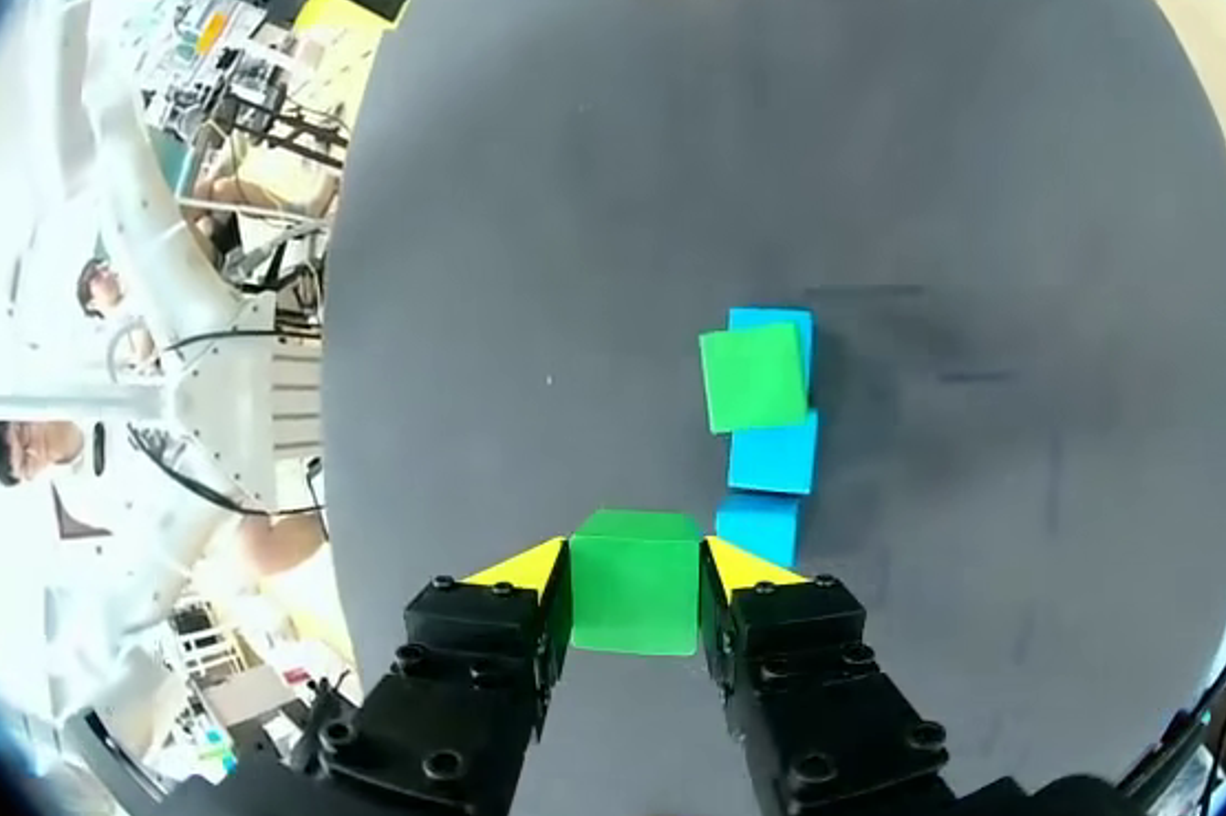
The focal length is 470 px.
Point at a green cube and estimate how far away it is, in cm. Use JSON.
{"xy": [753, 369], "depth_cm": 13.4}
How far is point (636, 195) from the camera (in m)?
0.21
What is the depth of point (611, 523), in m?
0.12
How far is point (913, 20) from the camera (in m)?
0.16
